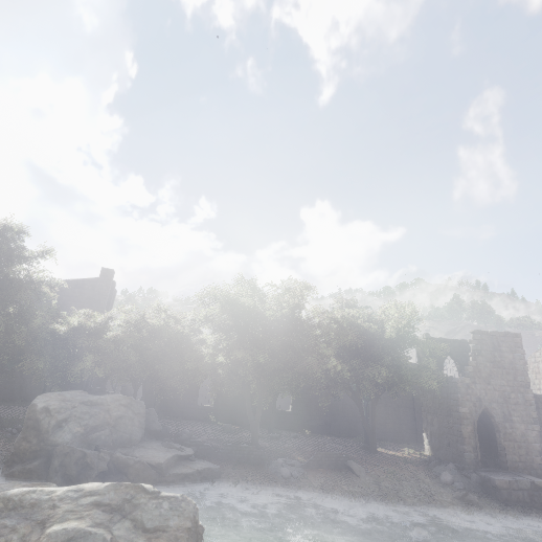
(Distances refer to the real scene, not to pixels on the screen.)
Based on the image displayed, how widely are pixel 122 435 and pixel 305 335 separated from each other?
514 inches

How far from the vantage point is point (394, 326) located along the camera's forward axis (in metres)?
25.4

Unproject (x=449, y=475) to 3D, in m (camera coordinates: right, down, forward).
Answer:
(11.99, 13.65, 22.70)

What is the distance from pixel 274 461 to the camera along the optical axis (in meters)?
21.7

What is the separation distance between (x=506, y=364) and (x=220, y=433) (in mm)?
23080

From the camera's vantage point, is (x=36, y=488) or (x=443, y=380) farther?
(x=443, y=380)

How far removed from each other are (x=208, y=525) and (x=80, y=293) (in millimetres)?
29061

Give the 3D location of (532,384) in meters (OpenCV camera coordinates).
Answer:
(25.04, 10.87, 31.60)

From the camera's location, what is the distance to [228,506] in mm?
16463

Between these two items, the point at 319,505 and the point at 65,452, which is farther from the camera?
the point at 319,505

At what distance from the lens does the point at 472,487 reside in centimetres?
2226

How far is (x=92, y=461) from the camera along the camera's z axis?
15.5 m

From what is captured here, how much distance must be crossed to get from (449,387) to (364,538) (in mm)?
14724

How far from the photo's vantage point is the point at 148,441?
20129 millimetres

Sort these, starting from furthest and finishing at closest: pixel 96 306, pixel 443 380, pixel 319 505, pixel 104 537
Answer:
pixel 96 306 → pixel 443 380 → pixel 319 505 → pixel 104 537

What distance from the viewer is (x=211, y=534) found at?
14.7 meters

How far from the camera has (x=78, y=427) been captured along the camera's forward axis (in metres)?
17.0

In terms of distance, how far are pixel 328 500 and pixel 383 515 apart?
283cm

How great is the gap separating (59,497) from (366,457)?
20970 mm

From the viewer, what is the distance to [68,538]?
843 centimetres

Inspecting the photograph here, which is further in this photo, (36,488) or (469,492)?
(469,492)

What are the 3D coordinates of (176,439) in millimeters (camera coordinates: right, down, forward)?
(-5648, 10212, 21245)

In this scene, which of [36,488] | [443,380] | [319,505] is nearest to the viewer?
[36,488]
